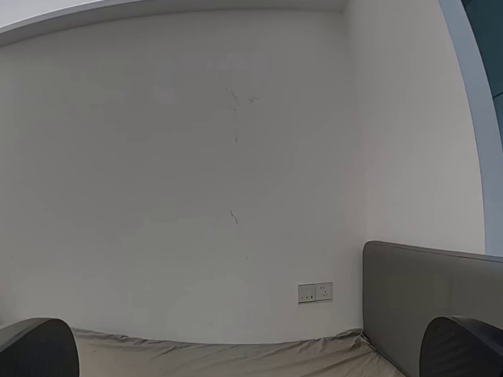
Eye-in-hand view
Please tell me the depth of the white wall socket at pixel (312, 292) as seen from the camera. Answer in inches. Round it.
56 in

